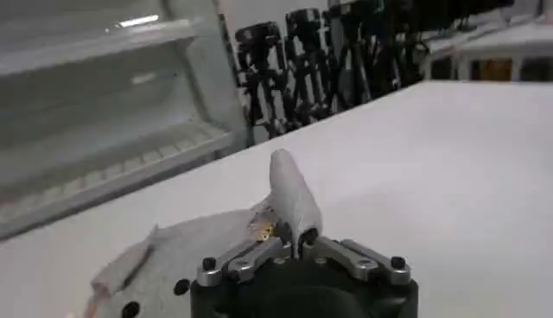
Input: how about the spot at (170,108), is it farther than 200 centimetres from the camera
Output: no
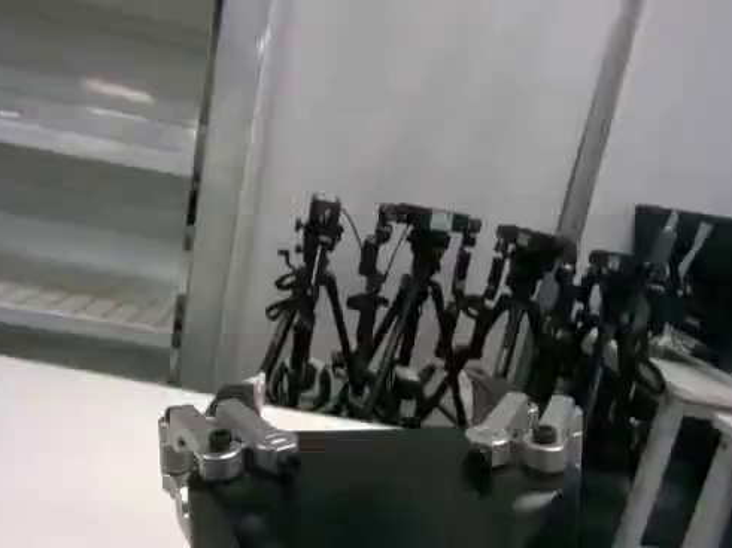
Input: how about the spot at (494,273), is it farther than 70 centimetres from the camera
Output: yes
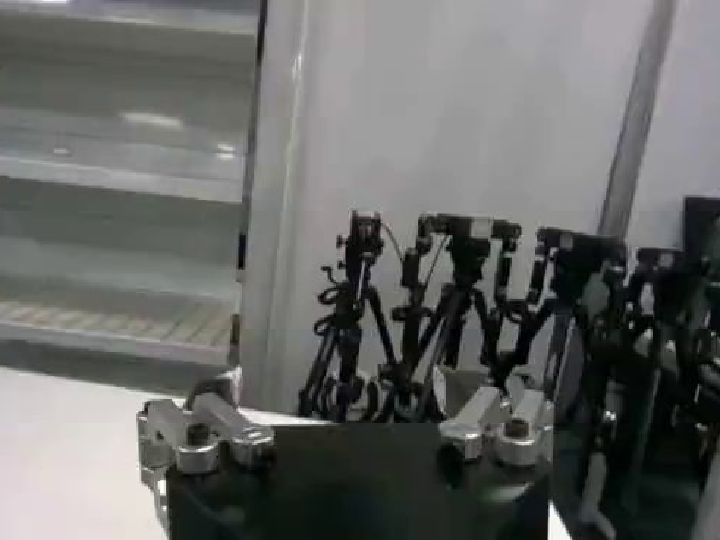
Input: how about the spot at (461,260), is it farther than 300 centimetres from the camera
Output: no
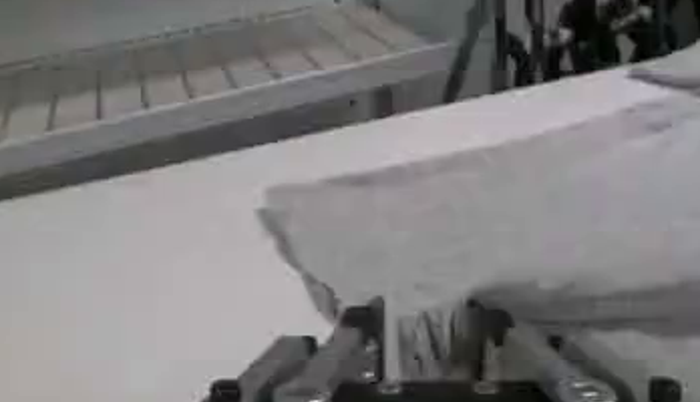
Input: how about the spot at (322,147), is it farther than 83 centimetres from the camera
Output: no
